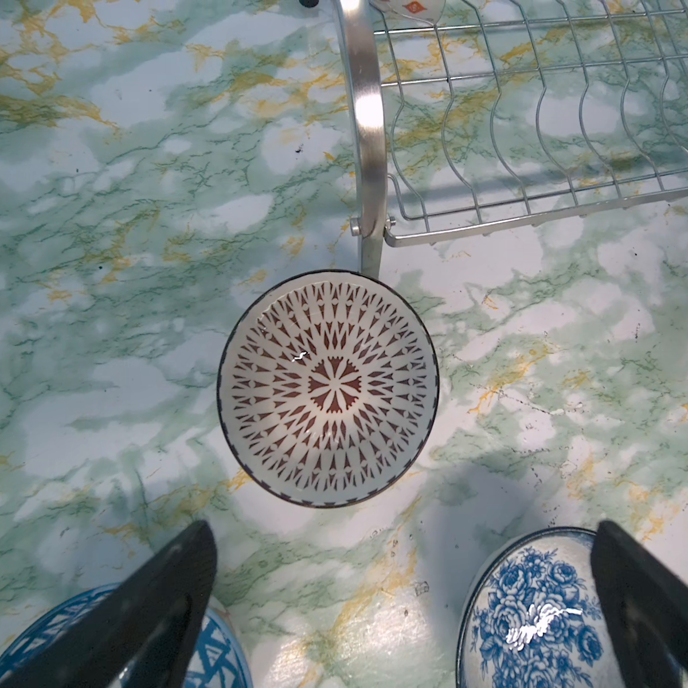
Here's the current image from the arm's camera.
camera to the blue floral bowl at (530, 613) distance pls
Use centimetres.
About 24.0 centimetres
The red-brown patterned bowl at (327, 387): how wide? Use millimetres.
About 116 millimetres
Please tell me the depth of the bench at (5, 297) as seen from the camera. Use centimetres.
About 24.5 centimetres
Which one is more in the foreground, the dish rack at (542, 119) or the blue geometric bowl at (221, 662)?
The blue geometric bowl
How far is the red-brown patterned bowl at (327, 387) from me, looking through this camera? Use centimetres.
About 24.6 centimetres
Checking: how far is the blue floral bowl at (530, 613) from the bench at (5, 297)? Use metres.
About 0.380 metres
